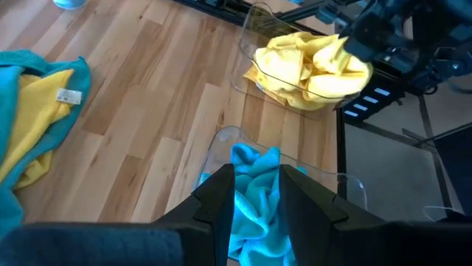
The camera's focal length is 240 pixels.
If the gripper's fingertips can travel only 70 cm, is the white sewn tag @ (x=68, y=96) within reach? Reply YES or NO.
YES.

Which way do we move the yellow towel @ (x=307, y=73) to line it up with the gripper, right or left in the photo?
left

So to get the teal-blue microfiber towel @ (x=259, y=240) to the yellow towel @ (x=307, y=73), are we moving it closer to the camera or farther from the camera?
farther

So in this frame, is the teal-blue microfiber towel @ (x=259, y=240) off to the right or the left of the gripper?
right

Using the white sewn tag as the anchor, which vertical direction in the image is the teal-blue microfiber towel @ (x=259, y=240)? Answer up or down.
down

